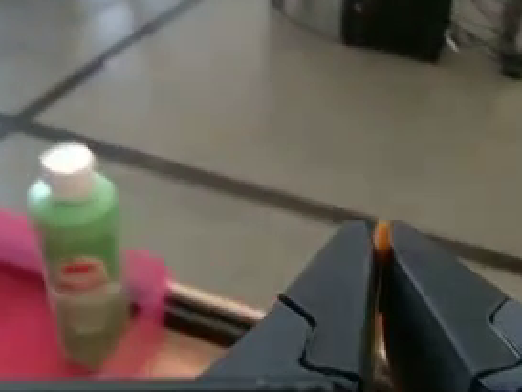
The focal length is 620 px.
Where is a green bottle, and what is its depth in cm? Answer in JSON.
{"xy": [71, 197], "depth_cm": 35.5}
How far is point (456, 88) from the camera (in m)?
2.60
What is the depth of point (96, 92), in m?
2.29
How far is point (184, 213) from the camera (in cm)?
181.5
